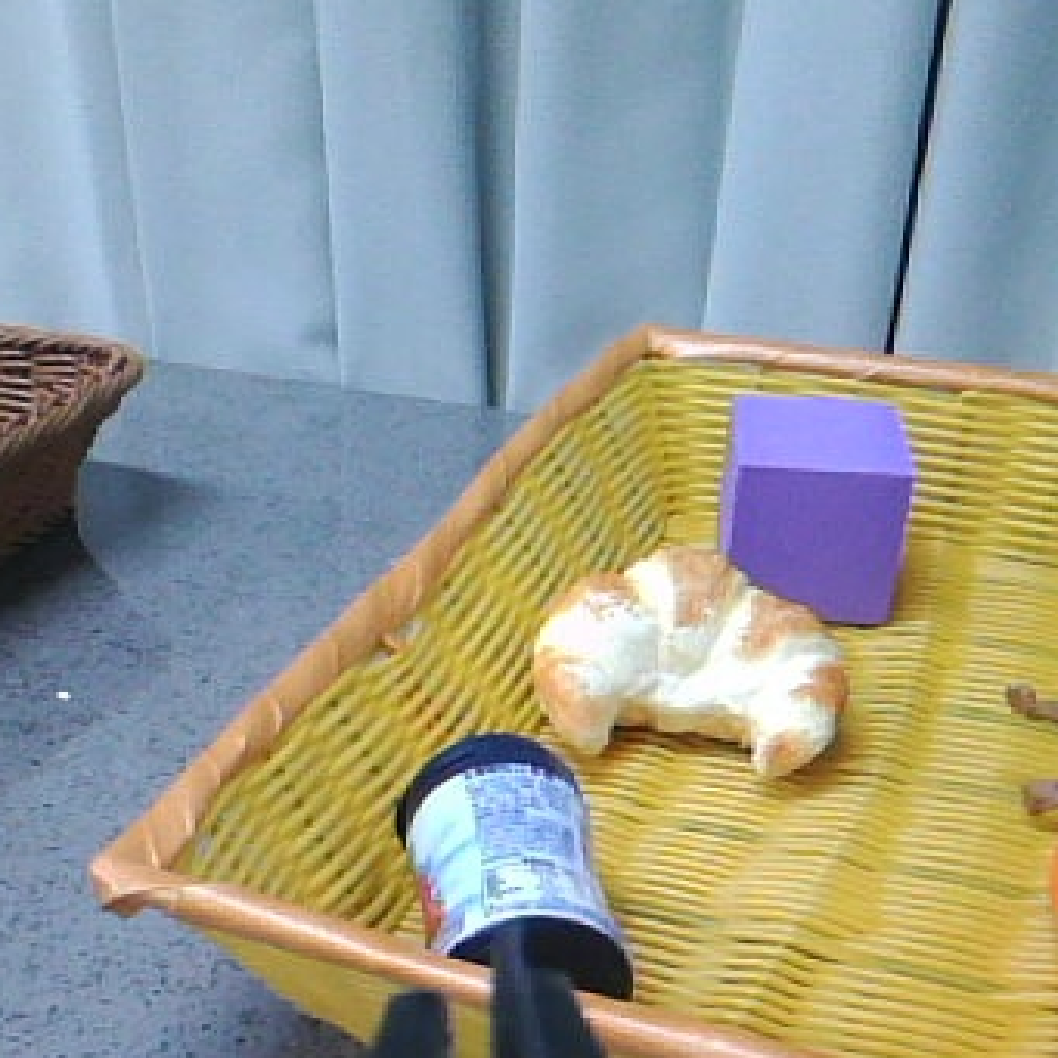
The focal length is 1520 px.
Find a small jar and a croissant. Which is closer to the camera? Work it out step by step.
Small jar: pixel (488, 814), depth ~ 36.7 cm
Croissant: pixel (668, 643), depth ~ 47.1 cm
Depths: 36.7 < 47.1
Answer: small jar
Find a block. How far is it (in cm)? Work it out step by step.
Location: (820, 470)
Edge pixels: (724, 494), (906, 518)
Apparent span = sqrt((906 - 724)**2 + (518 - 494)**2) = 184 px
Real span ~ 6.2 cm
Depth = focal length * real span / apparent span = 1520 * 6.2 / 184 = 51.2 cm
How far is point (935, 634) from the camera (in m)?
0.54
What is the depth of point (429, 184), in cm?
74.1
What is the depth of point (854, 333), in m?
0.71
